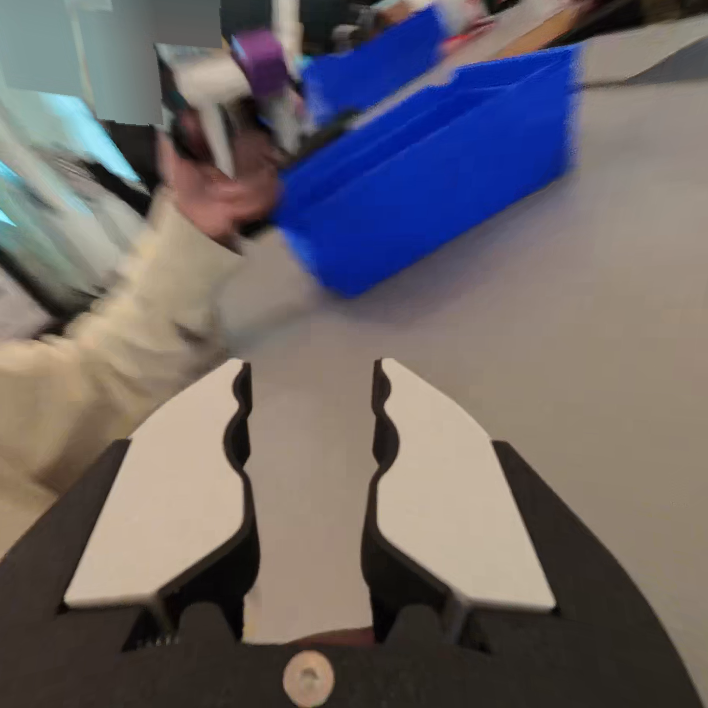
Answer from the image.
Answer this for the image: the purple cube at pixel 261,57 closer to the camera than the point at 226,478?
no
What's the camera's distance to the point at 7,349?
38.5 centimetres
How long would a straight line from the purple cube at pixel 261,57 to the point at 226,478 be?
24.2 centimetres
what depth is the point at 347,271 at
42.3 centimetres
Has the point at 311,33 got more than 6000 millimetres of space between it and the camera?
no
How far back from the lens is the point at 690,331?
25.6 centimetres
